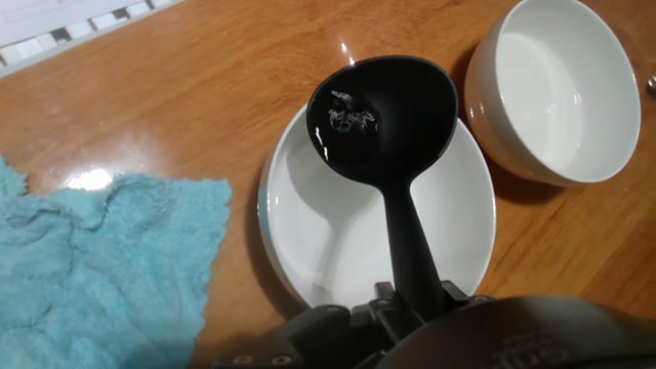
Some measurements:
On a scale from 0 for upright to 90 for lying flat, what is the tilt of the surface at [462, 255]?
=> 14 degrees
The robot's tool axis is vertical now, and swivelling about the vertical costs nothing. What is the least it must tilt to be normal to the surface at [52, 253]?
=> 20 degrees
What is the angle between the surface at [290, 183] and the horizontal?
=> 29 degrees
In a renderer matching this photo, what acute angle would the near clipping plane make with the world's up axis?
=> 65 degrees
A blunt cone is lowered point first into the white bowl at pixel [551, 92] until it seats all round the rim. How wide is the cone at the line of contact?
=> 0.17 metres
